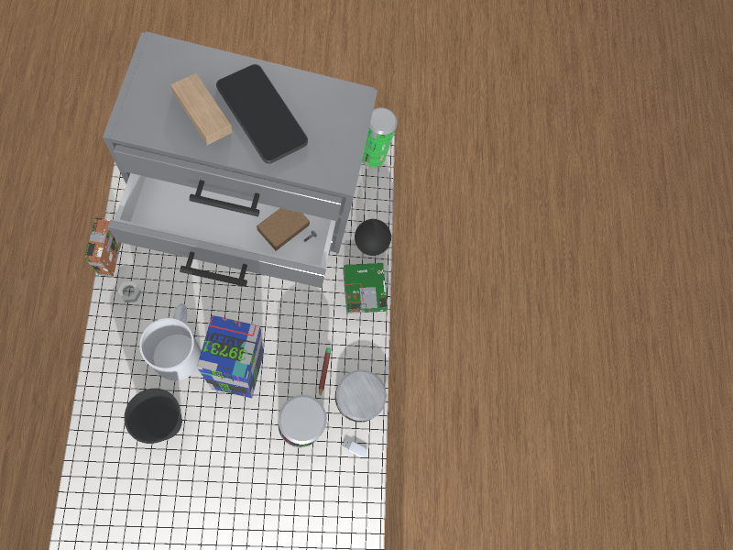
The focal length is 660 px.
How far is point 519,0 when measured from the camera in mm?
2488

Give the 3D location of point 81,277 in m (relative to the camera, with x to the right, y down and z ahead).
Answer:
(-0.849, 0.007, 1.967)

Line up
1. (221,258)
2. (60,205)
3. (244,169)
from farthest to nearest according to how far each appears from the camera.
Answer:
(60,205) > (221,258) > (244,169)

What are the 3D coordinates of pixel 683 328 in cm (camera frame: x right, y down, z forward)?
(104.1, 17.6, 216.9)

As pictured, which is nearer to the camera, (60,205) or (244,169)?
(244,169)

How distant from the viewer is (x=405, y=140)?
7.369ft

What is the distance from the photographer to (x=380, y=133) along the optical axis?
1.149 meters

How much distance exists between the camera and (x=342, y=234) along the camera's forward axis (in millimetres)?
1121

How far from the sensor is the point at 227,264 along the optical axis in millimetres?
1069

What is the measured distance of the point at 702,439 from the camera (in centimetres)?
206.3

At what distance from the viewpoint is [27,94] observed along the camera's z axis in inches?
83.47

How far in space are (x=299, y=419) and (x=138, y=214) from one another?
428 millimetres

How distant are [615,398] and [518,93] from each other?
1.102 meters

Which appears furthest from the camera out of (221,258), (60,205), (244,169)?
(60,205)

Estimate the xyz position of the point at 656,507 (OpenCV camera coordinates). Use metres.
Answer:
(0.868, 0.696, 1.981)

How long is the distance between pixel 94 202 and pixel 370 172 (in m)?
1.146

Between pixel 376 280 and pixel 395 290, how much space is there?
0.907 meters

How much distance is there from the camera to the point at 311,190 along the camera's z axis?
0.982 metres

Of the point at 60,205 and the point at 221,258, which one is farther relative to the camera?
the point at 60,205

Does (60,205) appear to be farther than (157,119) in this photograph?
Yes

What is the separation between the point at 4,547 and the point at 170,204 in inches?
47.78

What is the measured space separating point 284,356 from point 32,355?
43.31 inches

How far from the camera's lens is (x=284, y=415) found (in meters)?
1.006
